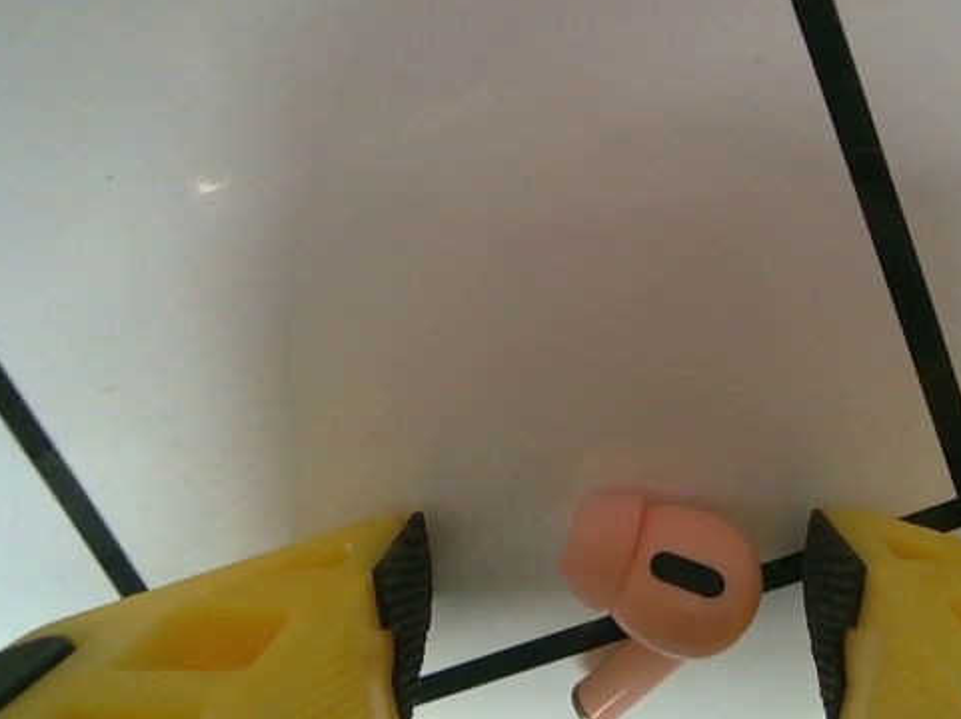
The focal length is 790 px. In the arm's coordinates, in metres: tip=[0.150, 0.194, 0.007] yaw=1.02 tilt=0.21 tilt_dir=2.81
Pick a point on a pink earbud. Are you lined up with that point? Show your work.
Pink earbud: pixel (672, 570)
Where the gripper would land: (616, 555)
Offset right in the picture: about 0.006 m
Offset up in the picture: about 0.004 m
Picture right, in the arm's axes = (cos(yaw), sin(yaw)) = (cos(1.02), sin(1.02)) = (0.523, 0.852)
Picture up, in the arm's axes = (-sin(yaw), cos(yaw)) = (-0.852, 0.523)
Move = offset right * picture right + offset up * picture up = 0.006 * (0.523, 0.852) + 0.004 * (-0.852, 0.523) = (0.000, 0.007) m
New position = tip + move = (0.150, 0.194) + (0.000, 0.007) = (0.150, 0.201) m
Distance to move = sqrt(0.000^2 + 0.007^2) = 0.007 m
Lined up (within 0.02 m)? 0.007 < 0.02, so yes
